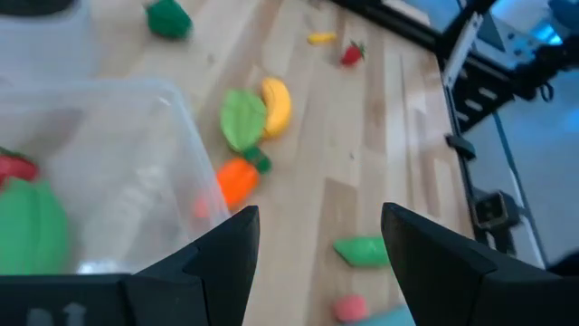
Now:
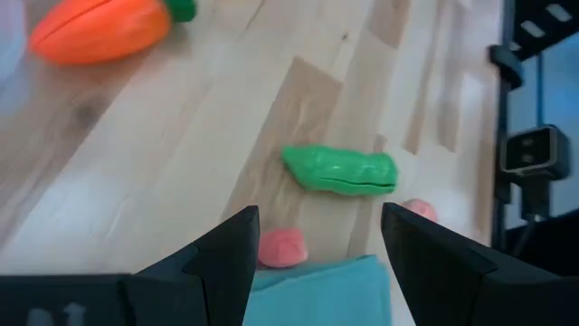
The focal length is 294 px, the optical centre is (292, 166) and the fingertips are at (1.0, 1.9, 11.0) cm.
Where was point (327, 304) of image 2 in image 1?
out of view
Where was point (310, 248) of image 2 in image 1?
[366, 307]
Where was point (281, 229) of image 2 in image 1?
[346, 296]
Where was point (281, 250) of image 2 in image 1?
[348, 310]
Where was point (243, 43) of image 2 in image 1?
[294, 177]
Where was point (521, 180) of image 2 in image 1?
[491, 230]
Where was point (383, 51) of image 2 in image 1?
[377, 158]
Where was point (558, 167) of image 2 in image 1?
[510, 218]
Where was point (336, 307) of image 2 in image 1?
out of view
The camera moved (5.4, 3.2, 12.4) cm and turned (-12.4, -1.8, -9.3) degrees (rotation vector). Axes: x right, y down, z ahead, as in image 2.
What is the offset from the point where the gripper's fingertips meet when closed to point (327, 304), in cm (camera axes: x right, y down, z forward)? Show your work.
Same point in image 1: out of view, so can't triangulate
Depth by eye ≈ 17.3 cm
Right of the camera = (x - centre x) × depth / focal length = (327 - 292) × 17.3 / 294 = 2.1 cm
Down from the camera = (y - centre y) × depth / focal length = (304 - 166) × 17.3 / 294 = 8.1 cm
Offset = (right, down, depth) - fingertips = (2.1, 8.1, 17.3) - (1.0, 1.9, 11.0) = (1.1, 6.2, 6.3) cm
Between the fingers? no
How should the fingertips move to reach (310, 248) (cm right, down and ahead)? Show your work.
Same point in image 1: (366, 307)
Lens distortion: small
Without the rotation = (366, 307) rotated by (12.4, 1.8, 9.3) degrees = (352, 246)
Disparity in x = 352 - 310 = 42 px
Pixels from centre = 352 - 292 = 60 px
Depth = (focal length × move right - pixels from centre × move ahead) / disparity = (294 × 5.4 - 60 × 12.4) / 42 = (1587.6 - 744) / 42 = 843.6 / 42 = 20.1 cm
Right of the camera = (x - centre x) × depth / focal length = (310 - 292) × 20.1 / 294 = 1.2 cm
Down from the camera = (y - centre y) × depth / focal length = (248 - 166) × 20.1 / 294 = 5.6 cm
Offset = (right, down, depth) - fingertips = (1.2, 5.6, 20.1) - (1.0, 1.9, 11.0) = (0.2, 3.7, 9.1) cm
Between the fingers? no
